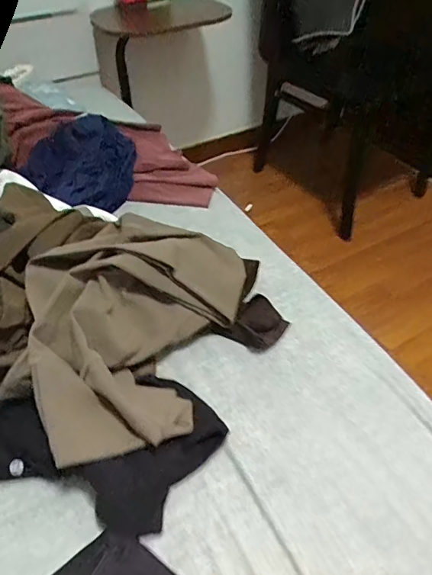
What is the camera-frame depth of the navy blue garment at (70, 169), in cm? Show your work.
Edge pixels: (36, 142), (126, 200)
Real size across the line of sight: about 20.0 cm
Apparent size = sqrt((126 - 36)^2 + (200 - 142)^2) = 107 px
Focal length: about 450 px
Distance from the camera = focal length * real size / apparent size = 450 * 20.0 / 107 = 84.1 cm
